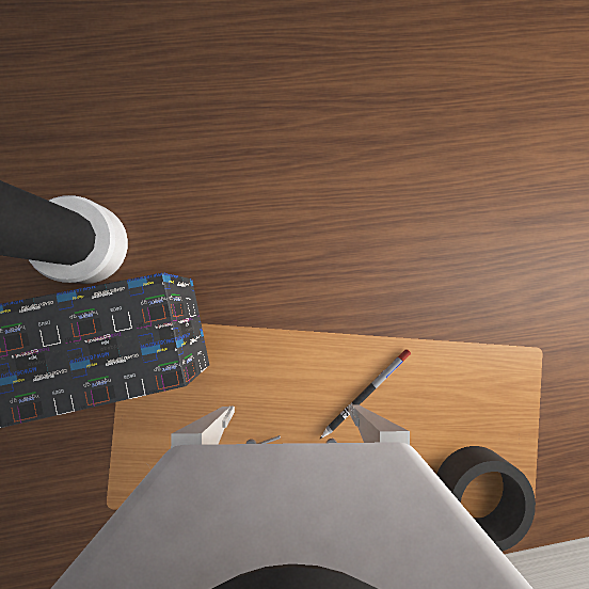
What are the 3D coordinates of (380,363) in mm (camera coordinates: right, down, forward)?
(102, 82, 252)

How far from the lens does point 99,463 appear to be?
0.761ft

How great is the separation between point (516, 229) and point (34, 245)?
0.50 m

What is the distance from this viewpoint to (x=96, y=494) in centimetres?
23.1

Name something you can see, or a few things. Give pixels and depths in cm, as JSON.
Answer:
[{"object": "pen", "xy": [366, 392], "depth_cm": 24.4}, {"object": "box", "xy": [96, 347], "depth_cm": 17.7}]

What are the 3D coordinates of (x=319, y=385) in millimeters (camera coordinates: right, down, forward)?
(29, 107, 248)

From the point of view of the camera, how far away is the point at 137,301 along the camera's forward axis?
18.0 centimetres

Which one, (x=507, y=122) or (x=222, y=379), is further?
(x=507, y=122)

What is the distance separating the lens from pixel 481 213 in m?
0.27

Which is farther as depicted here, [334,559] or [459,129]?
[459,129]

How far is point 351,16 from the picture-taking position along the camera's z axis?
0.26 meters

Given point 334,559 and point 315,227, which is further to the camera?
point 315,227

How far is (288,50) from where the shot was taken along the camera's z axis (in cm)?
25.5

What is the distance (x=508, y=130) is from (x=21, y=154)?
57.3 cm

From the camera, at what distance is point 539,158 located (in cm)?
27.1

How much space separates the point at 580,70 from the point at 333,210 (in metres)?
0.38

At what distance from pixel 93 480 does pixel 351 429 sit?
0.29 metres

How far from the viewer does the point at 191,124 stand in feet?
0.81
